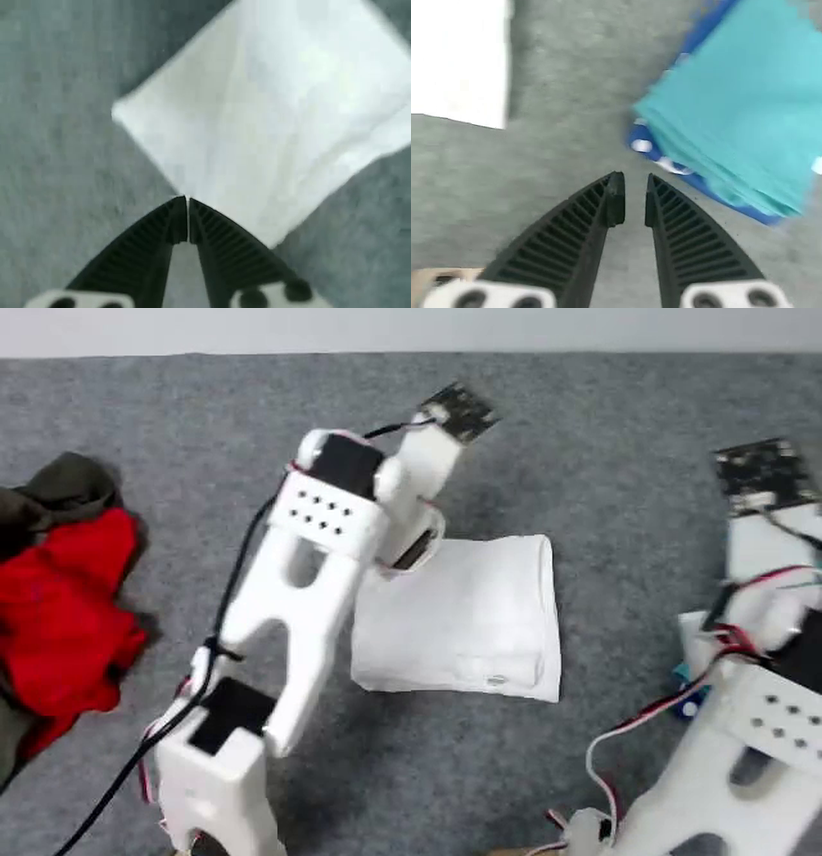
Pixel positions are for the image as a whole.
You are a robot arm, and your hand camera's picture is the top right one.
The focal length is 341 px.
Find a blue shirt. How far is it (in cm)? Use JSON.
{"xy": [719, 2], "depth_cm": 28.5}
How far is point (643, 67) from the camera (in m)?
0.28
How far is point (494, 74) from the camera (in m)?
0.26
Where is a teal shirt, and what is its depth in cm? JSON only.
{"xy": [761, 97], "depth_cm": 26.8}
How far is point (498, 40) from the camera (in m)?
0.26
